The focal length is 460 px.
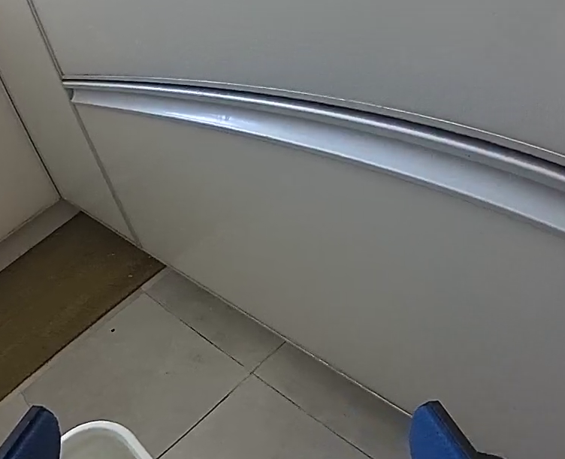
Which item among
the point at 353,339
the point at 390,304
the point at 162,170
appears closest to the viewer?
the point at 390,304

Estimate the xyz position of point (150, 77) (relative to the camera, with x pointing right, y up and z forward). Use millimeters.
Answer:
(-128, 155, 435)

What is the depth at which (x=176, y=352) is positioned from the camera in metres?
0.707

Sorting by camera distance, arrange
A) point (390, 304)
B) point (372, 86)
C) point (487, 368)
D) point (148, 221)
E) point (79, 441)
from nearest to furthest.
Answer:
point (372, 86) < point (79, 441) < point (487, 368) < point (390, 304) < point (148, 221)

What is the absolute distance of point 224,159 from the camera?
0.431 m

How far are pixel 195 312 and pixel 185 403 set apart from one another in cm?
18.3

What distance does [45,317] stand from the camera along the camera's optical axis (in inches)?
32.85

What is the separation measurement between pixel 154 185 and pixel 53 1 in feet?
0.925

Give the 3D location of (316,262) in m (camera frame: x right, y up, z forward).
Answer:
(0.031, -0.030, 0.425)

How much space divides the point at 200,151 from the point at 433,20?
0.947 feet

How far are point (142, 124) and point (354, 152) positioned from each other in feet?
0.965

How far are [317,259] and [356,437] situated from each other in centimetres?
27.3

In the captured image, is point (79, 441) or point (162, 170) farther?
point (162, 170)

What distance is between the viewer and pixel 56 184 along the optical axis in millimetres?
1009

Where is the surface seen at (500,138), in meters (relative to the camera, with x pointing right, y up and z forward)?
(0.116, 0.051, 0.225)

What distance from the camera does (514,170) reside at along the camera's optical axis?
0.226m

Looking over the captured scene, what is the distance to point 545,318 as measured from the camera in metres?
0.259

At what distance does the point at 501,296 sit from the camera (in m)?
0.281

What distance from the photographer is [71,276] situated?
918mm

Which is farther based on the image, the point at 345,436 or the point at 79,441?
the point at 345,436

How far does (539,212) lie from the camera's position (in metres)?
0.228

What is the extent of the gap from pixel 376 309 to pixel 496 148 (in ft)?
0.667

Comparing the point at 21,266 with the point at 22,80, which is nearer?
the point at 22,80
